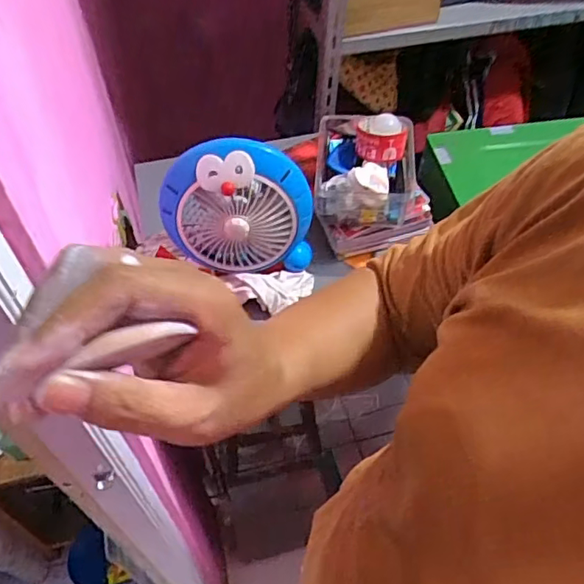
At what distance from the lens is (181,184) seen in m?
0.866

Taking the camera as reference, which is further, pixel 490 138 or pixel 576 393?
pixel 490 138

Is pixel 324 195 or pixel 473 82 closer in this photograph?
pixel 324 195

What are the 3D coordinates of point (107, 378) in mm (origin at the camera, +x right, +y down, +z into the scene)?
(-70, 33, 216)

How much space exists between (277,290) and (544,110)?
1.306 meters

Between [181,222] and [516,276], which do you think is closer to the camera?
[516,276]

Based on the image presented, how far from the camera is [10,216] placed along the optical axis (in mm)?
486

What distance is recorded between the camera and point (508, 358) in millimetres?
282

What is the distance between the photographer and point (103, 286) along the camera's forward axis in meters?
0.208

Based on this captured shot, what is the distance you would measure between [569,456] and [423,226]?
0.849 metres

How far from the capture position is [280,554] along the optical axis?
204.6cm

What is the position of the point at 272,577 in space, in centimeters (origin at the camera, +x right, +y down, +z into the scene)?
(-7.1, 101.7, 202.3)

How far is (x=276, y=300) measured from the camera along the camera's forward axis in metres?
0.960

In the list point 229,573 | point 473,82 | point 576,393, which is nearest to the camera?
point 576,393

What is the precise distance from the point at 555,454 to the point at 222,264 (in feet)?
2.586

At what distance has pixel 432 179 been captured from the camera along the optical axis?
3.987 ft

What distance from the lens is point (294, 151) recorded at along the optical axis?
1119 millimetres

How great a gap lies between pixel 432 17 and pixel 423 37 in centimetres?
7.9

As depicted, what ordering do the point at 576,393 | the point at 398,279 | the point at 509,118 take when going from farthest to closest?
the point at 509,118
the point at 398,279
the point at 576,393

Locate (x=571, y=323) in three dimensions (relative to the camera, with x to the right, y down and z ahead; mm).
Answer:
(129, 15, 264)

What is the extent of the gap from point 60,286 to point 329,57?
1.219 metres

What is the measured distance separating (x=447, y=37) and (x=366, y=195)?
697 millimetres

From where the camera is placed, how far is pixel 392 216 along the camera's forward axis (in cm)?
99.5
